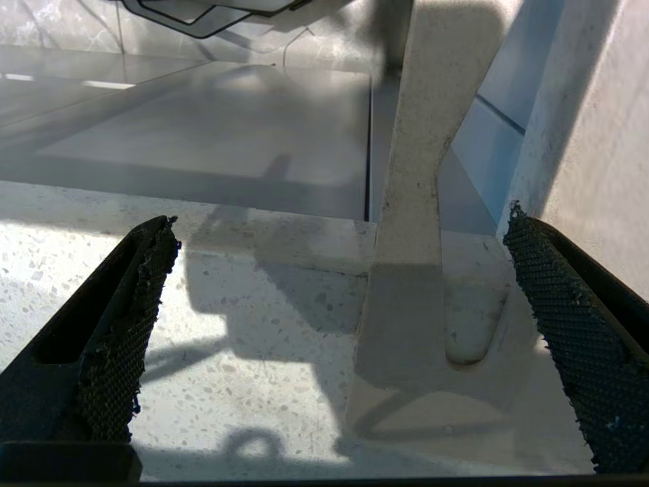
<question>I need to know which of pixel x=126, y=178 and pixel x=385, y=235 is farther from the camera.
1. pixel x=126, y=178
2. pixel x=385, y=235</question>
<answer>1</answer>
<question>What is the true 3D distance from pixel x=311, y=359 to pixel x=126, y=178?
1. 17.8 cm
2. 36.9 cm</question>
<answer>1</answer>
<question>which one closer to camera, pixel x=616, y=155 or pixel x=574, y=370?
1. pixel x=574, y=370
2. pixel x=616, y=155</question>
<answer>1</answer>
